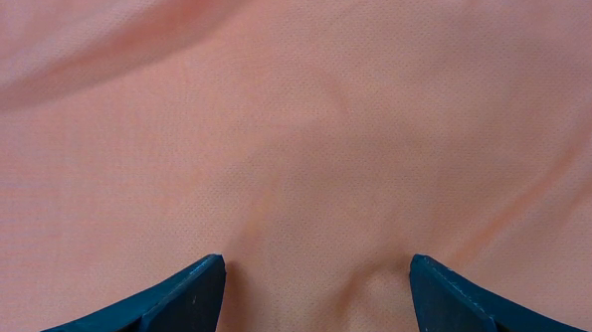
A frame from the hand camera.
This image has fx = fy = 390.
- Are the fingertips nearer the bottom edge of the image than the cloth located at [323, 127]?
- yes
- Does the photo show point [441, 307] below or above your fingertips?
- below
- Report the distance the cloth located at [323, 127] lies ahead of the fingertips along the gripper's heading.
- 5 centimetres
